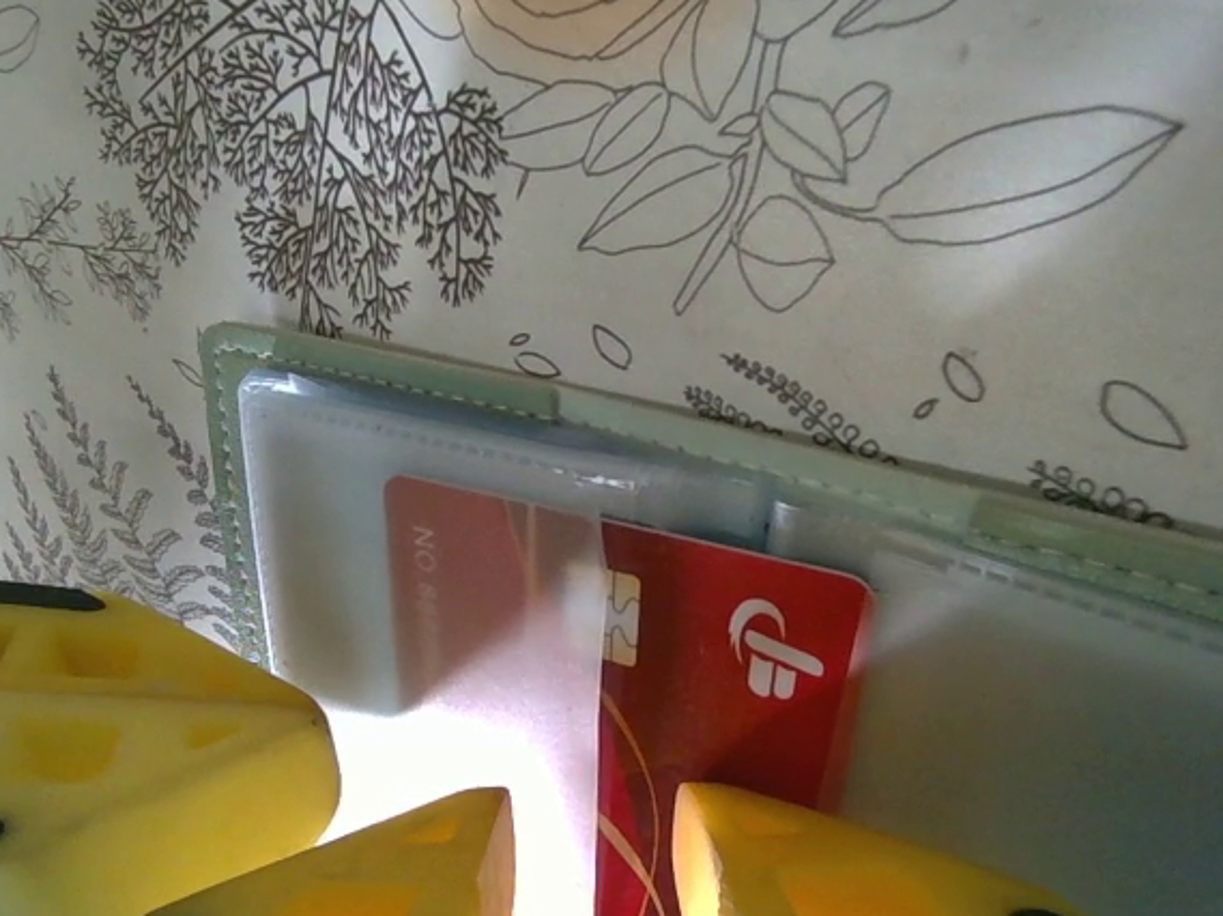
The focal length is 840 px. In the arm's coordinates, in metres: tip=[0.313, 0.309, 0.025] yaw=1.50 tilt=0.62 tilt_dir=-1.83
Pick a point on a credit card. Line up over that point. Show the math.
Credit card: pixel (736, 678)
Spot straight below the gripper: (636, 789)
Error right in the picture ~ 0.012 m
Error up in the picture ~ 0.019 m
Picture right, in the arm's axes = (cos(yaw), sin(yaw)) = (cos(1.50), sin(1.50)) = (0.071, 0.997)
Picture up, in the arm's axes = (-sin(yaw), cos(yaw)) = (-0.997, 0.071)
Move = error right * picture right + error up * picture up = 0.012 * (0.071, 0.997) + 0.019 * (-0.997, 0.071) = (-0.018, 0.013) m
New position = tip + move = (0.313, 0.309) + (-0.018, 0.013) = (0.295, 0.322) m
Length of the move = sqrt((-0.018)**2 + 0.013**2) = 0.022 m
Lined up before moving (within 0.02 m)? 0.022 >= 0.02, so no
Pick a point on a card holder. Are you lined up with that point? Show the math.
Card holder: pixel (413, 373)
Spot straight below the gripper: (636, 789)
Error right in the picture ~ -0.034 m
Error up in the picture ~ 0.046 m
Picture right, in the arm's axes = (cos(yaw), sin(yaw)) = (cos(1.50), sin(1.50)) = (0.071, 0.997)
Picture up, in the arm's axes = (-sin(yaw), cos(yaw)) = (-0.997, 0.071)
Move = error right * picture right + error up * picture up = -0.034 * (0.071, 0.997) + 0.046 * (-0.997, 0.071) = (-0.048, -0.031) m
New position = tip + move = (0.313, 0.309) + (-0.048, -0.031) = (0.265, 0.278) m
Length of the move = sqrt((-0.048)**2 + (-0.031)**2) = 0.057 m
Lined up (within 0.02 m)? 0.057 >= 0.02, so no
